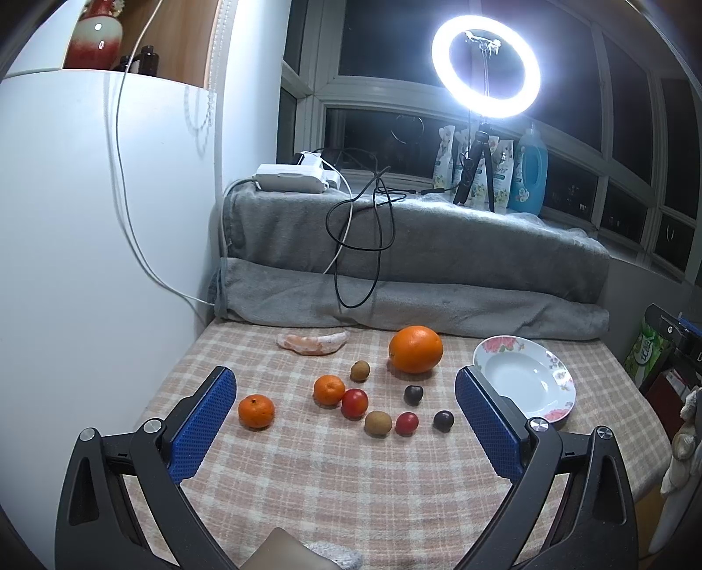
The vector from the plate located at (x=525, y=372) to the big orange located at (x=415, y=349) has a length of 201 millimetres.
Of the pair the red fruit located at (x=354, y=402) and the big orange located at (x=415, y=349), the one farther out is the big orange.
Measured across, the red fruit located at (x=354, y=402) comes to 30 millimetres.
